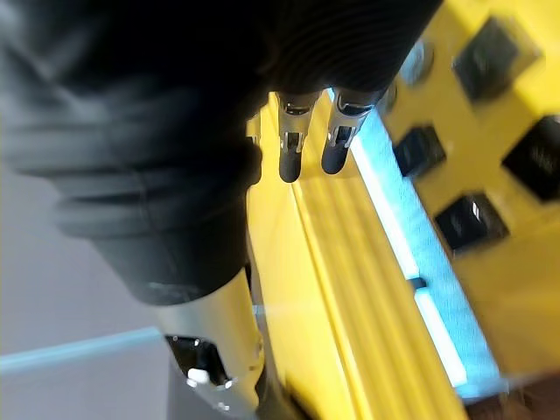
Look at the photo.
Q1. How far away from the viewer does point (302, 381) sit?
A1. The range from the camera to point (302, 381) is 0.206 meters.

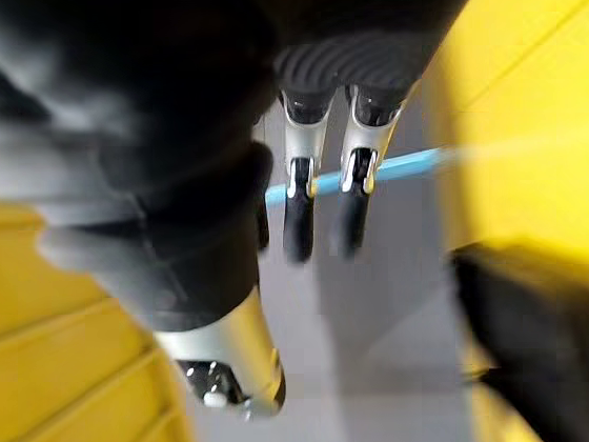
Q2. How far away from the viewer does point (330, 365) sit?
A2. The range from the camera to point (330, 365) is 0.957 meters.

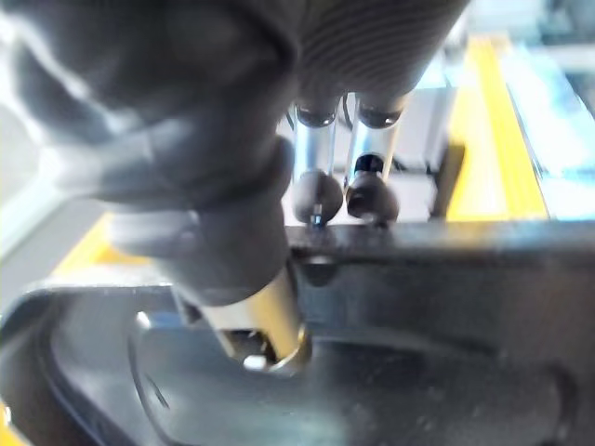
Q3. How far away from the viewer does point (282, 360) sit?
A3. The range from the camera to point (282, 360) is 0.112 meters.

